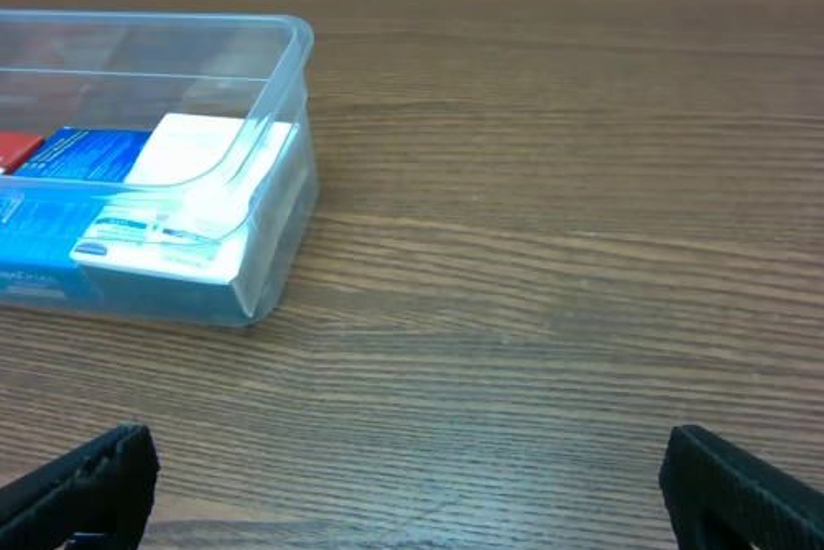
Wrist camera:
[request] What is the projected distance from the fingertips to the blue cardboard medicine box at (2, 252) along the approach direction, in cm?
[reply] 15.6 centimeters
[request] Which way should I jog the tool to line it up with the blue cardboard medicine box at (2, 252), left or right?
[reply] left
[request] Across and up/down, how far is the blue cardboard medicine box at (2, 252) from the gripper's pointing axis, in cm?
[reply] left 19.0 centimeters / down 3.0 centimeters
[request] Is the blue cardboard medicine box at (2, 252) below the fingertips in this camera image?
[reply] no
